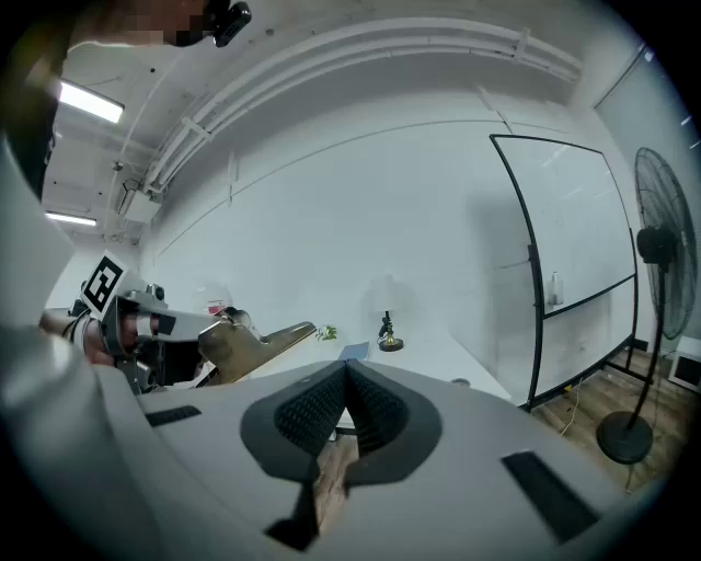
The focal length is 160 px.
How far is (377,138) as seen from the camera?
1019mm

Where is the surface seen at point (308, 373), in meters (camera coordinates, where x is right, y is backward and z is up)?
(-0.025, -0.089, -0.057)

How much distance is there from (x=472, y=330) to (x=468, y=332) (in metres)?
0.031

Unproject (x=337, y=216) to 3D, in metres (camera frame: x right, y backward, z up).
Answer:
(-0.085, -1.082, 0.409)

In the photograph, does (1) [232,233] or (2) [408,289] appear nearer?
(2) [408,289]

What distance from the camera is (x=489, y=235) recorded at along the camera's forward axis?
82.3 cm

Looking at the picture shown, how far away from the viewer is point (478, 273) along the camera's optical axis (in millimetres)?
841

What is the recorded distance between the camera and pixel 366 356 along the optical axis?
0.774 metres

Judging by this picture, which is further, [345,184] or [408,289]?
[345,184]

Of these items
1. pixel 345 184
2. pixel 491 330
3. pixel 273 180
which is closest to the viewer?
pixel 491 330

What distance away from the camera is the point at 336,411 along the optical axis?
0.292 feet

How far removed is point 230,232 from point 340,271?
1.208m

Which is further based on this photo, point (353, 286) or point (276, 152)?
point (276, 152)

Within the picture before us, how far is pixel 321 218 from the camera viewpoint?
43.85 inches

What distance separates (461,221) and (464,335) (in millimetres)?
690

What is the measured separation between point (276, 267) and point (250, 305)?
430mm

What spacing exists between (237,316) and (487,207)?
1286 mm

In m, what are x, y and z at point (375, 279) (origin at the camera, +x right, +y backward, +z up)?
(0.132, -0.881, -0.017)

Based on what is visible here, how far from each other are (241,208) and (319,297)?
117.0cm

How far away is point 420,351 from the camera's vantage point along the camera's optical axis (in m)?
0.748

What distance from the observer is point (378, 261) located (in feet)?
3.290

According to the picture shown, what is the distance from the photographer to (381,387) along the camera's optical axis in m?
0.073

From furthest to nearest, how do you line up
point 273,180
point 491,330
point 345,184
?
point 273,180 → point 345,184 → point 491,330
